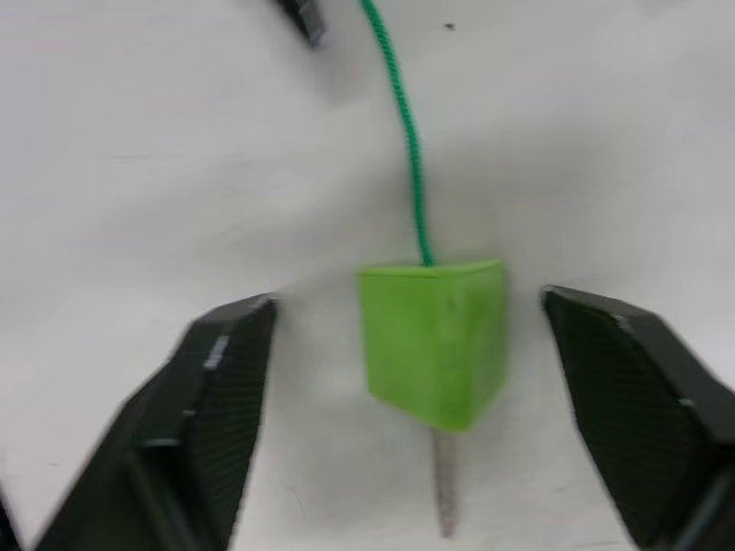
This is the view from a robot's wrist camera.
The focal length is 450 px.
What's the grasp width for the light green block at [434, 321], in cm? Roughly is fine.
The real-world width of the light green block at [434, 321] is close to 3 centimeters.
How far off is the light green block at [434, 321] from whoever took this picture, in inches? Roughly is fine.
From the lens, the light green block at [434, 321] is about 3 inches away.
